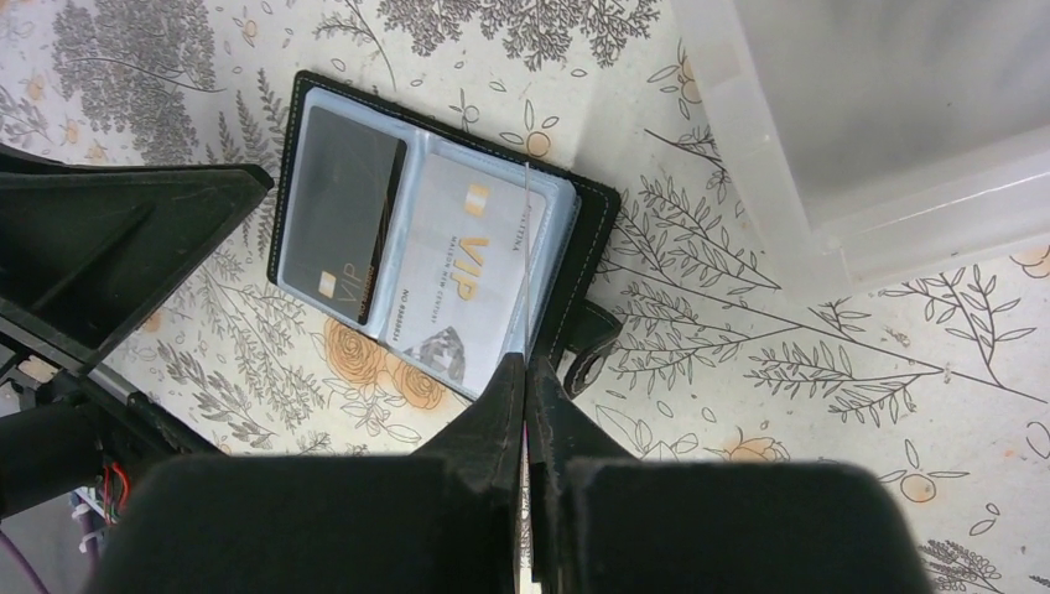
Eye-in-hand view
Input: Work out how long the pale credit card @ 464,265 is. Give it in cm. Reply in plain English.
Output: A ruler laid along the pale credit card @ 464,265 would read about 8.7 cm.
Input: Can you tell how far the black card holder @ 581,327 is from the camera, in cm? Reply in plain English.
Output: The z-distance from the camera to the black card holder @ 581,327 is 20.2 cm.
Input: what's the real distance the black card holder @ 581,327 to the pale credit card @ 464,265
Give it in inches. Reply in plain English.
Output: A string stretched from the black card holder @ 581,327 to the pale credit card @ 464,265 would measure 2.0 in.
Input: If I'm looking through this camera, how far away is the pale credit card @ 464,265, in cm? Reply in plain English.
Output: Looking through the camera, the pale credit card @ 464,265 is about 21.1 cm away.
